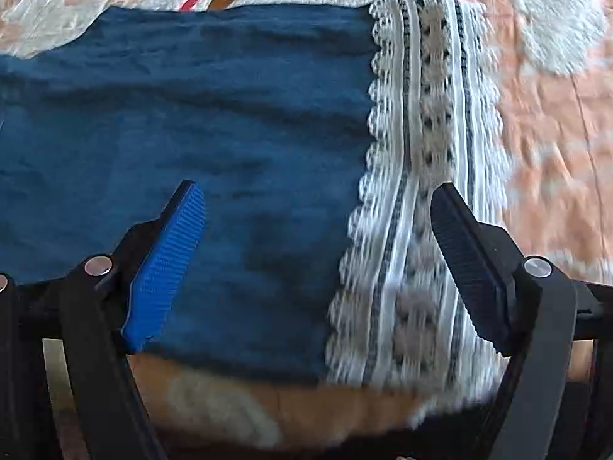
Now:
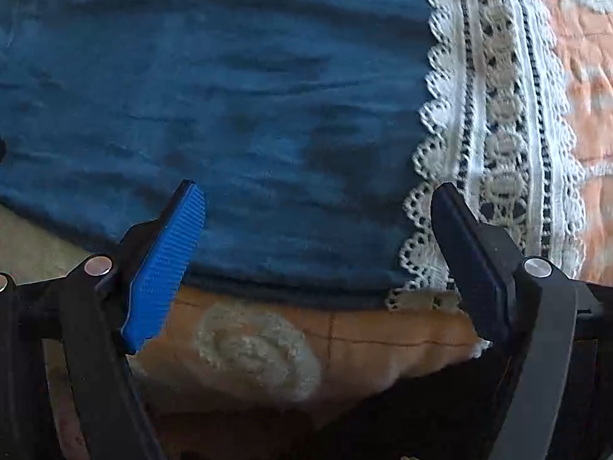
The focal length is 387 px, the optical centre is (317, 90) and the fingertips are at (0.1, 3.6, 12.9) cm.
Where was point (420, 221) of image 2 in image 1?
[340, 326]
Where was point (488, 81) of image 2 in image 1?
[421, 182]
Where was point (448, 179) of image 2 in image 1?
[369, 288]
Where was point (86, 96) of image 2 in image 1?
[64, 190]
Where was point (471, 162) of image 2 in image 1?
[389, 274]
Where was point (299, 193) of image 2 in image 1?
[241, 292]
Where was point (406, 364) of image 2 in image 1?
[349, 428]
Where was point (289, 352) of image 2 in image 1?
[248, 413]
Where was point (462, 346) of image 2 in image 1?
[398, 417]
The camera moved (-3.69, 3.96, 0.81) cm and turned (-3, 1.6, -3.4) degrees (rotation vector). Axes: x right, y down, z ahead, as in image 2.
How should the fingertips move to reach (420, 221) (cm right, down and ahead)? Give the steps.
Match in image 1: (340, 326)
Lens distortion: large, but it mostly cancels out here
With the camera's turn undone = (340, 326) rotated by (3, -1.6, 3.4) degrees = (316, 299)
Parallax in x = 316 - 420 = -104 px
Pixels from centre = 316 - 317 = -1 px
Depth = (focal length · move right - pixels from centre · move ahead) / parallax = (387 · (-3.69) - (-1) · 0.81) / (-104) = (-1428.03 - (-0.81)) / (-104) = -1427.22 / (-104) = 13.7 cm
Right of the camera ≈ 4.0 cm
Down from the camera ≈ 5.0 cm
From the fingertips = (right, down, depth) - fingertips = (4.0, 5.0, 13.7) - (0.1, 3.6, 12.9) = (3.9, 1.4, 0.8) cm
Would the fingertips close on that exact spot? maybe
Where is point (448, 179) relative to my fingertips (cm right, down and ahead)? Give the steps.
Match in image 1: (369, 288)
Lens distortion: large, but it mostly cancels out here
With the camera's turn undone = (369, 288) rotated by (3, -1.6, 3.4) degrees = (346, 265)
Parallax in x = 346 - 448 = -102 px
Pixels from centre = 346 - 317 = 29 px
Depth = (focal length · move right - pixels from centre · move ahead) / parallax = (387 · (-3.69) - 29 · 0.81) / (-102) = (-1428.03 - 23.49) / (-102) = -1451.52 / (-102) = 14.2 cm
Right of the camera ≈ 5.1 cm
Down from the camera ≈ 3.5 cm
From the fingertips = (right, down, depth) - fingertips = (5.1, 3.5, 14.2) - (0.1, 3.6, 12.9) = (5.0, -0.1, 1.3) cm
Would the fingertips close on that exact spot? no
